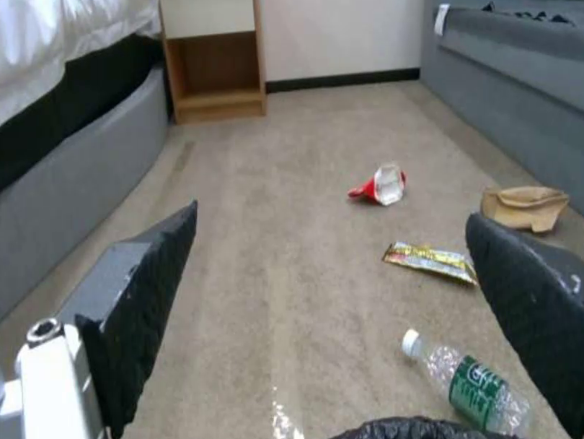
What's the range from the camera to the spot at pixel 119,56?
[A] 219.4 cm [B] 116.7 cm
Answer: B
What's the range from the camera to the spot at pixel 311,181?
[A] 71.1 cm [B] 106.9 cm
Answer: B
What's the range from the camera to the spot at pixel 311,364?
[A] 57.6 cm [B] 120.6 cm
Answer: A
What's the range from the camera to the spot at pixel 406,7?
[A] 289.3 cm [B] 174.9 cm [C] 105.8 cm [D] 64.0 cm
Answer: B
What's the range from the camera to the spot at pixel 208,415?
[A] 24.7 cm [B] 52.3 cm [C] 35.9 cm [D] 76.2 cm
Answer: B
What's the range from the camera to the spot at pixel 543,68?
[A] 89.5 cm [B] 53.2 cm [C] 252.6 cm [D] 150.3 cm
Answer: A
Estimate the distance between the camera and the spot at pixel 337,345.
[A] 123.4 cm [B] 60.0 cm
Answer: B
